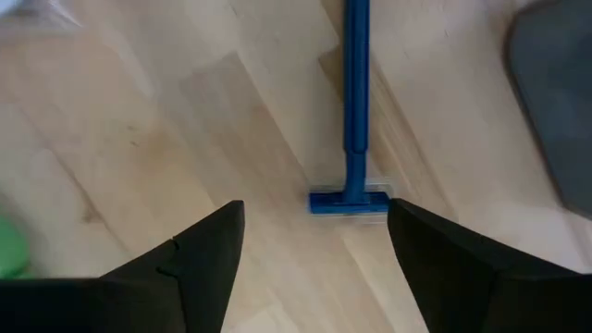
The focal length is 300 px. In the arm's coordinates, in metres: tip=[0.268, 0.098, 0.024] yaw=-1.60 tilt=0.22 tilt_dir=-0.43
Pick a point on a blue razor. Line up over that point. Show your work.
Blue razor: pixel (354, 110)
Spot straight below the gripper: (310, 193)
Error right in the picture ≈ 0.018 m
Error up in the picture ≈ 0.039 m
Picture right, in the arm's axes = (cos(yaw), sin(yaw)) = (cos(-1.60), sin(-1.60)) = (-0.029, -1.000)
Picture up, in the arm's axes = (-sin(yaw), cos(yaw)) = (1.000, -0.029)
Move = error right × picture right + error up × picture up = 0.018 × (-0.029, -1.000) + 0.039 × (1.000, -0.029) = (0.038, -0.019) m
Target = tip + move = (0.268, 0.098) + (0.038, -0.019) = (0.306, 0.079) m
Length of the move = √(0.038² + (-0.019)²) = 0.042 m
Lined up before the move (within 0.02 m)? 0.042 ≥ 0.02, so no
